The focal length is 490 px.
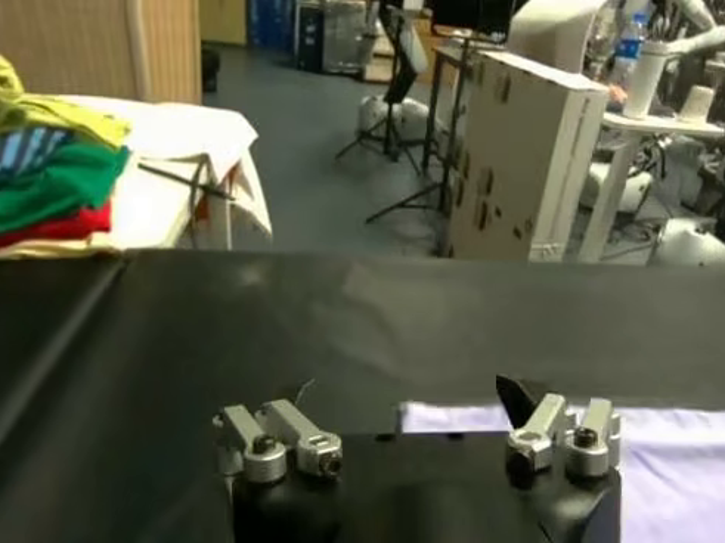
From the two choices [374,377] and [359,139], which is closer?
[374,377]

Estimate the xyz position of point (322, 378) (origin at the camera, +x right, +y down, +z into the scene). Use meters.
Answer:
(-0.029, 0.079, 0.361)

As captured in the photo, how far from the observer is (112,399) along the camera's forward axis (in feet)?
1.09

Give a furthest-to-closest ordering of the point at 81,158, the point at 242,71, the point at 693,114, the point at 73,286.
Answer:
the point at 242,71
the point at 693,114
the point at 81,158
the point at 73,286

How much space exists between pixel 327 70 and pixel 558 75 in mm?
5157

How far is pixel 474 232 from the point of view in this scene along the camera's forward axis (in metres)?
1.74

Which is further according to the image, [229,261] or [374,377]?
[229,261]

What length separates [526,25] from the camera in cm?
243.1

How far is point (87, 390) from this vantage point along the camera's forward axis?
0.34 m

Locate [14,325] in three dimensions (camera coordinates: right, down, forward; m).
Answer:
(-0.268, 0.041, 0.387)

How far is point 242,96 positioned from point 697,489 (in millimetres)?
4693

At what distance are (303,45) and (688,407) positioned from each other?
6.66 meters

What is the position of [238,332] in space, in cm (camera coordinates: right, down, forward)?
(-9.9, 4.9, 39.7)

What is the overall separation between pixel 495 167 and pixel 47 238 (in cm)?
133.6

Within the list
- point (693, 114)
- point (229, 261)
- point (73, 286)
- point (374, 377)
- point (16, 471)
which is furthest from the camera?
point (693, 114)

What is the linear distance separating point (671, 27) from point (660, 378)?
2.83 metres

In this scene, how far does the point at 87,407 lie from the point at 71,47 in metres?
1.82

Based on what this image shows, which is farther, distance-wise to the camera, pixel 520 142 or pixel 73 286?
pixel 520 142

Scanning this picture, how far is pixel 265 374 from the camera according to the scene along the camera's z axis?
36.0cm

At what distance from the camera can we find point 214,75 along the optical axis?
466.2 centimetres

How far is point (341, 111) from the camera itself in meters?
4.32

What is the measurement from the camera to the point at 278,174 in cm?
290.5

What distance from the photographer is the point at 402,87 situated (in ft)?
11.07
